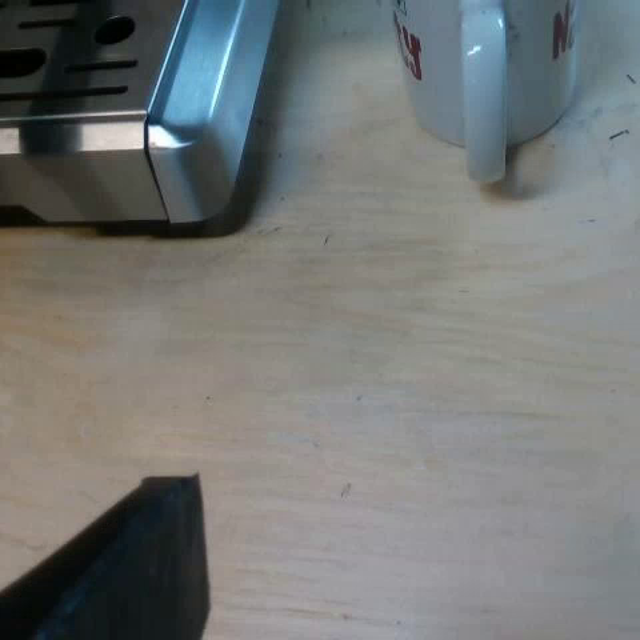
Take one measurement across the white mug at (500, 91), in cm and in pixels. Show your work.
Physical size ≈ 7.4 cm
Opposite edges: (408, 91), (572, 91)
Apparent size = 572 − 408 = 164 px
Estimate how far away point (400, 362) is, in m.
0.322
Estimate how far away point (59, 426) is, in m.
0.325
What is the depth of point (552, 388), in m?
0.308
